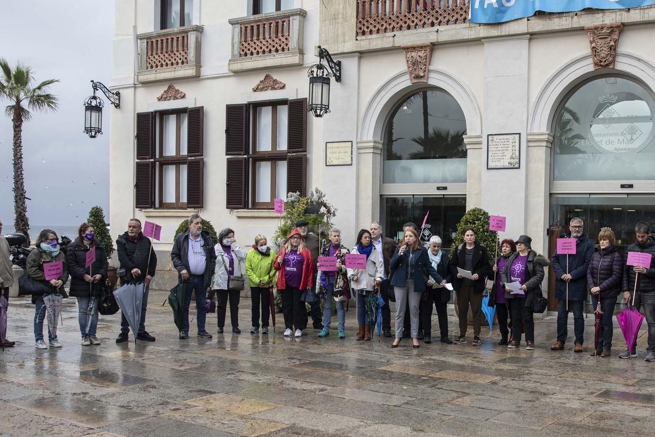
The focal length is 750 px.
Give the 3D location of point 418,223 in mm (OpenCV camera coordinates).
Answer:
(2045, 116, 16849)

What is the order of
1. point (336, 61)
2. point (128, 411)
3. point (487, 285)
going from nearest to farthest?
point (128, 411) < point (487, 285) < point (336, 61)

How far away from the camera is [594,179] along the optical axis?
1481 centimetres

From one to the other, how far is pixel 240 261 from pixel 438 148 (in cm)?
563

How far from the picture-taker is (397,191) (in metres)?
17.3

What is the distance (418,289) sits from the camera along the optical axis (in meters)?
12.0

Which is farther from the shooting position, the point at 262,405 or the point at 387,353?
the point at 387,353

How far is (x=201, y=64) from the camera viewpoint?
66.1 ft

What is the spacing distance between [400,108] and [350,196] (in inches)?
91.4

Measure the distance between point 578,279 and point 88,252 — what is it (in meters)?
7.58

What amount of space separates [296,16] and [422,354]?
10093mm

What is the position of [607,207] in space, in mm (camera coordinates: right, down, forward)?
(5598, -227, 14633)

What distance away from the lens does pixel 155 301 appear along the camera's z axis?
773 inches

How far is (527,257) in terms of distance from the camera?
11.8 m

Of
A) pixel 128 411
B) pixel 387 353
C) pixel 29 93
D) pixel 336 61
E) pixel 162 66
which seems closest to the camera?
pixel 128 411

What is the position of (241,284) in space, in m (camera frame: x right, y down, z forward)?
(-1.49, 1.16, 13.40)

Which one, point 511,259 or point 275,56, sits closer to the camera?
point 511,259

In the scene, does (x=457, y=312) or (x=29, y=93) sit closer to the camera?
(x=457, y=312)

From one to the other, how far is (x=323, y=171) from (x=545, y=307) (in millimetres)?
6939

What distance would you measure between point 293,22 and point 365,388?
11865mm

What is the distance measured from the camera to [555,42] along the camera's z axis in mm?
14878

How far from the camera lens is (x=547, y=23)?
48.4 ft

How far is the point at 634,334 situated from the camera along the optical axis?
1067 centimetres
